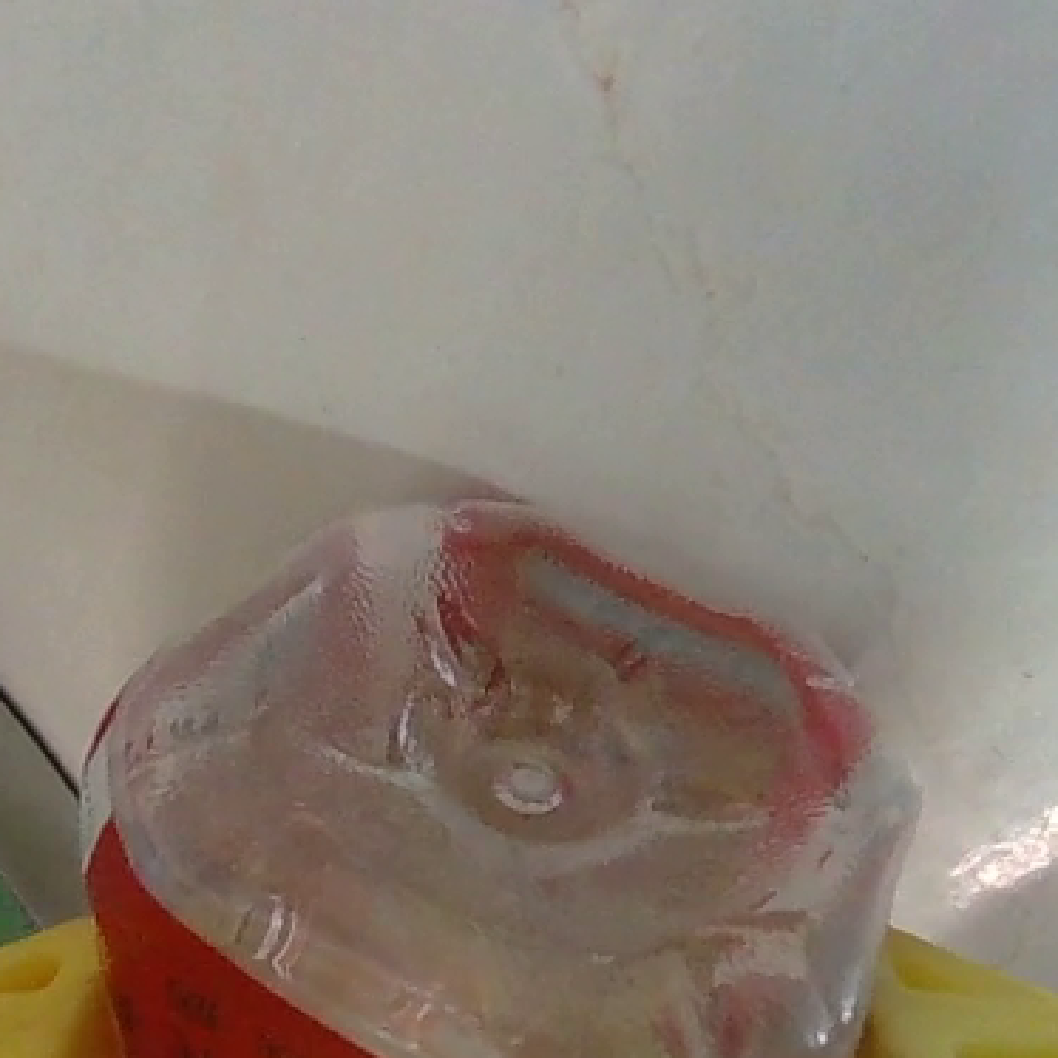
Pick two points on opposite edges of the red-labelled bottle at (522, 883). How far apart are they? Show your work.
Real size ≈ 5.4 cm
Opposite edges: (86, 883), (894, 883)
Apparent size = 894 - 86 = 808 px
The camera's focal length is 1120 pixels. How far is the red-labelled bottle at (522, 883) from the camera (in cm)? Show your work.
Depth = focal length · real size / apparent size = 1120 · 5.4 / 808 = 7.5 cm
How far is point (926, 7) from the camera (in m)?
0.077
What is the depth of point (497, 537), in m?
0.092
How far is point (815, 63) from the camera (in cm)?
8.2
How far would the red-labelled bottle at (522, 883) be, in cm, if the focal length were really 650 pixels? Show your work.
Depth = focal length · real size / apparent size = 650 · 5.4 / 808 = 4.3 cm
